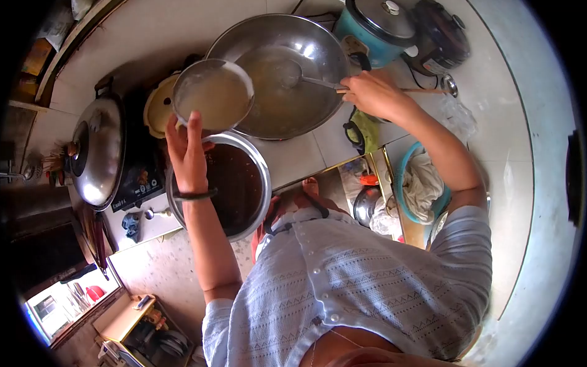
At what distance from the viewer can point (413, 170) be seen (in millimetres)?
558

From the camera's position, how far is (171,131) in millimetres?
240

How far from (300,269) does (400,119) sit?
26.1 cm

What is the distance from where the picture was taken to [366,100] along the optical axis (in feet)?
0.887

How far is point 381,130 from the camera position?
1.895ft

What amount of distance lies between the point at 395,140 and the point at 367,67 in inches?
13.48

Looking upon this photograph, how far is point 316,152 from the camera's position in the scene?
592 millimetres

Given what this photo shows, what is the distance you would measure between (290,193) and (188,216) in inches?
45.71

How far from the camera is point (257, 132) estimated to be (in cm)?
45.9

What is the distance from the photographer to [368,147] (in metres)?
0.566

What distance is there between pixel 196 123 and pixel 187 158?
0.049 meters

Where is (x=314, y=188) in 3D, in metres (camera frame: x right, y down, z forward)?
(0.155, 0.038, 1.423)

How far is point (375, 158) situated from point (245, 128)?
2.776 feet

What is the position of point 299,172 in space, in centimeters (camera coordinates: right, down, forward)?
(1.8, -3.4, 58.8)

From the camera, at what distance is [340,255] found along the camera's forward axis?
238 millimetres

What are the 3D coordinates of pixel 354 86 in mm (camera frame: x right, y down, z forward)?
(103, -161, 278)

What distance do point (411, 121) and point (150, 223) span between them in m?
0.814

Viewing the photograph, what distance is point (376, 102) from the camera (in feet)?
0.842
